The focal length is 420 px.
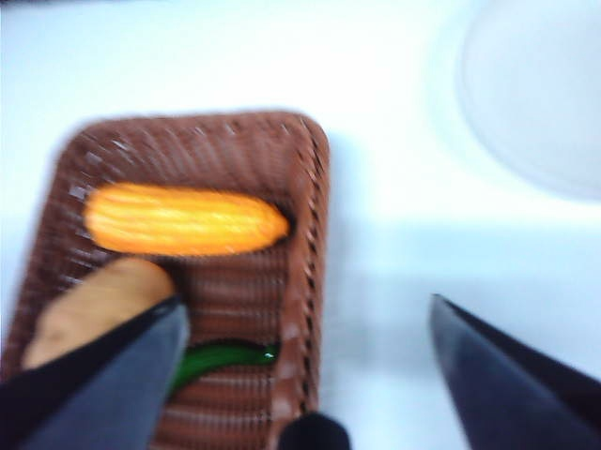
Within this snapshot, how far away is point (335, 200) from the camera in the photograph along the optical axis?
1.046ft

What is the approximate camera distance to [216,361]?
256 mm

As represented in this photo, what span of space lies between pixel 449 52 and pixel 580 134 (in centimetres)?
12.0

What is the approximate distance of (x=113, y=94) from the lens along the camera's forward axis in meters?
0.400

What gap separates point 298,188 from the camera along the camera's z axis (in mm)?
277

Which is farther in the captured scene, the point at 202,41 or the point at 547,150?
the point at 202,41

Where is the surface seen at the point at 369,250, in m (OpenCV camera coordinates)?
(0.044, 0.019, 0.299)

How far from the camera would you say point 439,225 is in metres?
0.297

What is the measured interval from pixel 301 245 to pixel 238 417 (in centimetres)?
18.0

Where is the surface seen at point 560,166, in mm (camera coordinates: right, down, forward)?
(167, -38, 282)

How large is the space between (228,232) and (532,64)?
0.262 m

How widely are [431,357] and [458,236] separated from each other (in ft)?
0.274

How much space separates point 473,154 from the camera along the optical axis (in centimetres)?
31.3

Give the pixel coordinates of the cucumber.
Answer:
(221,358)

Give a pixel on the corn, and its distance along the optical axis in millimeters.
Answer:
(183, 220), 271 millimeters

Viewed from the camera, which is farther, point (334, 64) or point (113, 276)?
point (334, 64)

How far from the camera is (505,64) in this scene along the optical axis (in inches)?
12.81

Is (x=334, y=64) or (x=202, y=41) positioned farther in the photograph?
(x=202, y=41)

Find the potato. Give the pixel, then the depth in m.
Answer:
(99,304), 0.238 m

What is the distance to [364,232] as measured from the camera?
1.000ft
